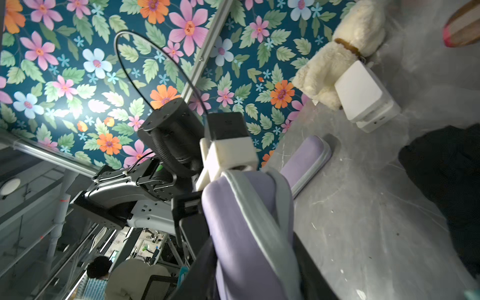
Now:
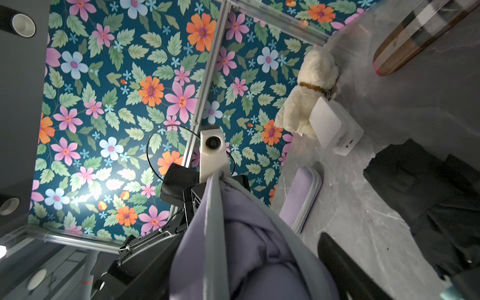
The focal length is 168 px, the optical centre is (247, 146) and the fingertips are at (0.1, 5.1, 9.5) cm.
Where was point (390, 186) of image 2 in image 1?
[436, 171]
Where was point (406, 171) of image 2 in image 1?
[467, 157]
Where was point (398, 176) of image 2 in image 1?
[454, 161]
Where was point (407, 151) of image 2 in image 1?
[470, 136]
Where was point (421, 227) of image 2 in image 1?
[470, 221]
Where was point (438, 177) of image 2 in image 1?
out of view
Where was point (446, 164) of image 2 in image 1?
out of view
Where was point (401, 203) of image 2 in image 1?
[447, 191]
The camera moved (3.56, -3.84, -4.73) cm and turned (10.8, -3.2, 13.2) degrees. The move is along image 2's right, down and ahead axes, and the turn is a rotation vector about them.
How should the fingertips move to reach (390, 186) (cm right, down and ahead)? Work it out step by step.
In image 1: (436, 171)
Lens distortion: small
Corrected for the turn = (436, 171) rotated by (-10.8, 3.2, -13.2) degrees = (468, 157)
Shift in x = 468 - 390 = 78 px
Pixels from centre = 468 - 247 = 221 px
Depth = (focal length * move right - pixels from centre * move ahead) / shift = (168 * 3.56 - 221 * (-4.73)) / 78 = (598.08 - (-1045.33)) / 78 = 1643.41 / 78 = 21.1 cm
Right of the camera ~ 17.9 cm
Down from the camera ~ 4.8 cm
From the fingertips = (right, down, depth) - fingertips = (17.9, 4.8, 21.1) - (0.1, 5.1, 9.5) = (17.8, -0.3, 11.6) cm
Would the fingertips close on that exact spot? no
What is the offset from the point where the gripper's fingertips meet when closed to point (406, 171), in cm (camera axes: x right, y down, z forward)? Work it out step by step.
In image 1: (467, 157)
Lens distortion: small
Corrected for the turn = (467, 157) rotated by (-10.8, 3.2, -13.2) degrees = (495, 135)
Shift in x = 495 - 406 = 89 px
Pixels from centre = 495 - 247 = 248 px
Depth = (focal length * move right - pixels from centre * move ahead) / shift = (168 * 3.56 - 248 * (-4.73)) / 89 = (598.08 - (-1173.04)) / 89 = 1771.12 / 89 = 19.9 cm
Right of the camera ~ 18.9 cm
Down from the camera ~ 2.8 cm
From the fingertips = (right, down, depth) - fingertips = (18.9, 2.8, 19.9) - (0.1, 5.1, 9.5) = (18.8, -2.3, 10.4) cm
Would the fingertips close on that exact spot? no
